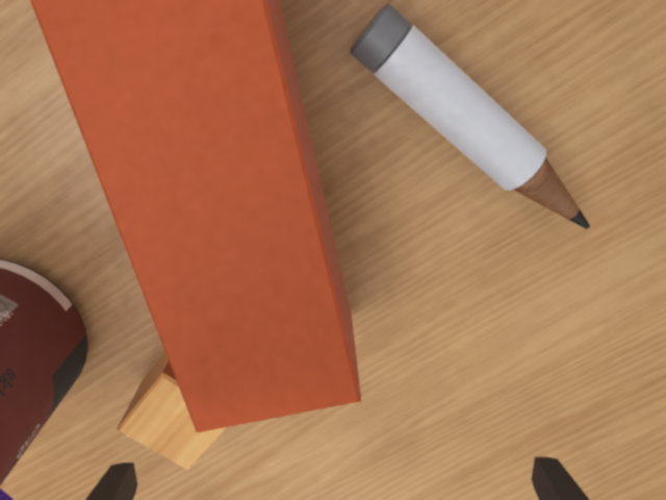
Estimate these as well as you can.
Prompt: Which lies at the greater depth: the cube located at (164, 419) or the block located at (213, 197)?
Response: The cube is the more distant one.

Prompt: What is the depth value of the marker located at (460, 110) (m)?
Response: Roughly 0.166 m.

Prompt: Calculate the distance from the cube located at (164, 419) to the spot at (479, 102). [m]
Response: approx 0.153 m

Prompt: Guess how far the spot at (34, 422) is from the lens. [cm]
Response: Roughly 17.2 cm.

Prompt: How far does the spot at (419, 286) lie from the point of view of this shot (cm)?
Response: 20.9 cm or so.

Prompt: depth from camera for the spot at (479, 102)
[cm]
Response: Roughly 16.7 cm.

